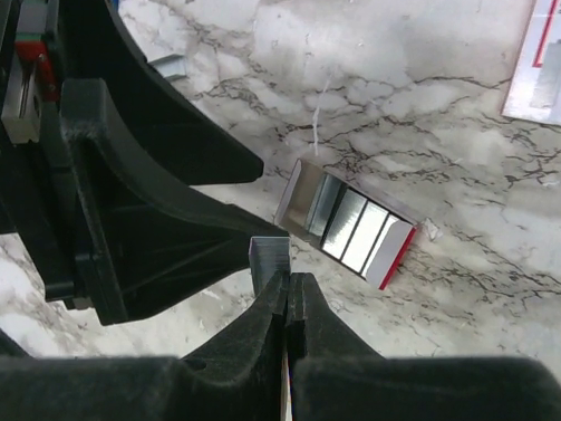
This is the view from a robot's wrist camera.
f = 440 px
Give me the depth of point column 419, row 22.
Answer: I'd estimate 19.9 centimeters.
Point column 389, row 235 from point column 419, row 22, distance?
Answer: 9.9 centimeters or so.
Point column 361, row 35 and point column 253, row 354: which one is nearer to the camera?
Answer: Point column 253, row 354 is closer.
